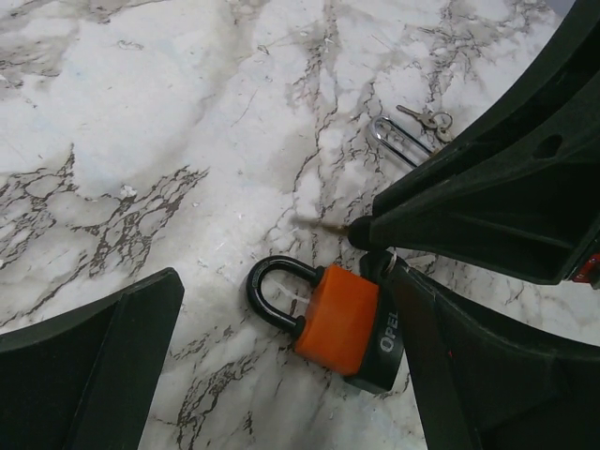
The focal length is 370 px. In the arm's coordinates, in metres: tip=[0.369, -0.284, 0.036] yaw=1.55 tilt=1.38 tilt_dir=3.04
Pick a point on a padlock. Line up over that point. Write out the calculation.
Padlock: at (349, 333)
Spot straight below the gripper: (269, 292)
Gap right in the image ~ 0.028 m
Gap up in the image ~ -0.020 m
Image right, in the arm's axes = (cos(yaw), sin(yaw)) = (cos(1.55), sin(1.55)) = (0.021, 1.000)
Image up, in the arm's axes = (-sin(yaw), cos(yaw)) = (-1.000, 0.021)
Move = gap right * image right + gap up * image up = 0.028 * (0.021, 1.000) + (-0.020) * (-1.000, 0.021) = (0.021, 0.028) m
Goal = tip + move = (0.369, -0.284) + (0.021, 0.028) = (0.390, -0.256) m
Length of the move = sqrt(0.021**2 + 0.028**2) = 0.035 m
Lined up before moving (within 0.02 m)? 0.035 >= 0.02, so no
